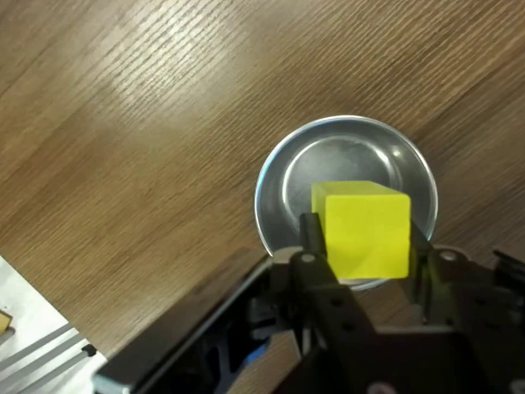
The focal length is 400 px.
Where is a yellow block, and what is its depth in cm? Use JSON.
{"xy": [367, 238], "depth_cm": 14.9}
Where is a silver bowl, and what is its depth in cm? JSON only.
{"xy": [340, 158], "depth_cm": 30.2}
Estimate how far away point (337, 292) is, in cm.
10.1
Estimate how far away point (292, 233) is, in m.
0.31
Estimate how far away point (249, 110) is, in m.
0.30
